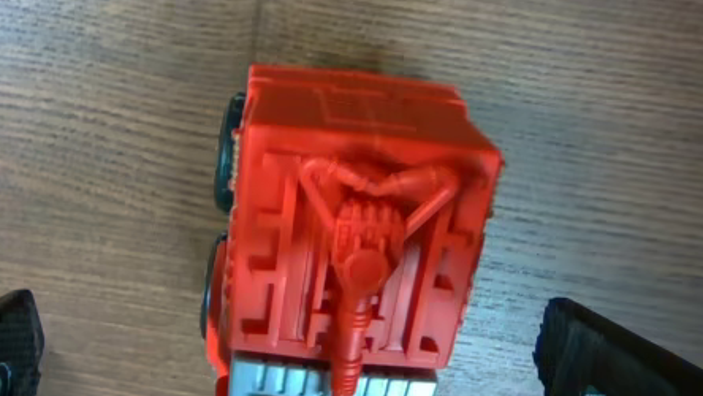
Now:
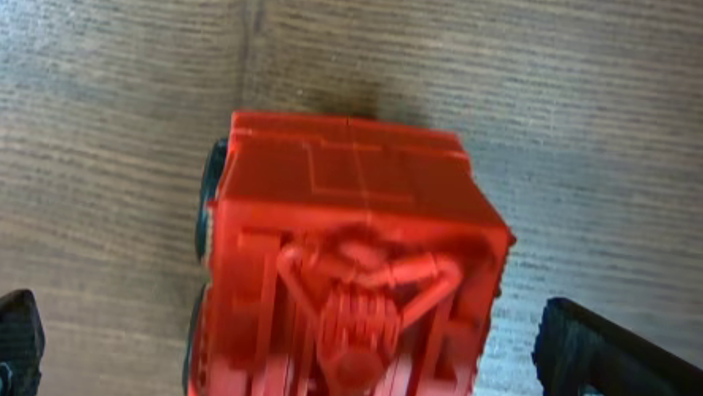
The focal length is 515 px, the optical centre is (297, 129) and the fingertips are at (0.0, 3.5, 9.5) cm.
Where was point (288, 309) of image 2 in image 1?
[306, 220]
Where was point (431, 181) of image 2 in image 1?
[431, 118]
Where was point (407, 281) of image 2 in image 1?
[411, 190]
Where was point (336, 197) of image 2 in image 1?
[348, 125]
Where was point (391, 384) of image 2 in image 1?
[397, 293]
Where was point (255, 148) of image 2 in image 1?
[273, 90]
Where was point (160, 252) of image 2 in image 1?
[177, 207]
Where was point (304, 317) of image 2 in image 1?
[321, 225]
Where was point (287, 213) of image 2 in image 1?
[305, 136]
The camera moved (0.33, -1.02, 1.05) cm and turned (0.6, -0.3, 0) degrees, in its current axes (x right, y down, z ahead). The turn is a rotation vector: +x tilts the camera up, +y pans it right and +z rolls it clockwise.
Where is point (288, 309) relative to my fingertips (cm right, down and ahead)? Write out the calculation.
In image 1: (306, 220)
Lens distortion: small
Corrected for the turn = (306, 220) rotated by (-0.6, 0.3, 0) degrees = (309, 226)
Parallax in y = 226 - 309 = -83 px
Pixels from centre = 226 - 129 = 97 px
Depth = (focal length * move down - pixels from centre * move ahead) / parallax = (515 * (-1.02) - 97 * 1.05) / (-83) = (-525.3 - 101.85) / (-83) = -627.15 / (-83) = 7.6 cm
Right of the camera = (x - centre x) * depth / focal length = (288 - 297) * 7.6 / 515 = -0.1 cm
Down from the camera = (y - centre y) * depth / focal length = (309 - 129) * 7.6 / 515 = 2.7 cm
From the fingertips = (right, down, depth) - fingertips = (-0.1, 2.7, 7.6) - (0.0, 3.5, 9.5) = (-0.1, -0.8, -1.9) cm
Between the fingers? maybe
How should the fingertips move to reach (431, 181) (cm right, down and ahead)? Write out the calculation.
In image 1: (431, 118)
Lens distortion: small
Corrected for the turn = (431, 118) rotated by (-0.6, 0.3, 0) degrees = (434, 123)
Parallax in y = 123 - 181 = -58 px
Pixels from centre = 123 - 129 = -6 px
Depth = (focal length * move down - pixels from centre * move ahead) / parallax = (515 * (-1.02) - (-6) * 1.05) / (-58) = (-525.3 - (-6.3)) / (-58) = -519 / (-58) = 8.9 cm
Right of the camera = (x - centre x) * depth / focal length = (431 - 297) * 8.9 / 515 = 2.3 cm
Down from the camera = (y - centre y) * depth / focal length = (181 - 129) * 8.9 / 515 = 0.9 cm
From the fingertips = (right, down, depth) - fingertips = (2.3, 0.9, 8.9) - (0.0, 3.5, 9.5) = (2.3, -2.6, -0.6) cm
Between the fingers? no
